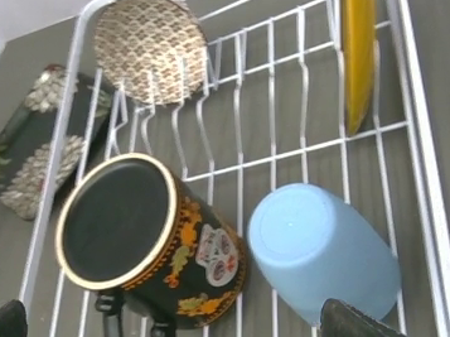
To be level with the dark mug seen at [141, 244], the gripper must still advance 12.3 cm.
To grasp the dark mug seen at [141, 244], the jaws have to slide left.
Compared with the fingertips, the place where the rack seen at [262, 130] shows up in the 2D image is higher.
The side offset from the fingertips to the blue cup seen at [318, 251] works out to 7.4 cm to the right.
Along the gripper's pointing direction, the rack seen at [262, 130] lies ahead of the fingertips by 30.5 cm.
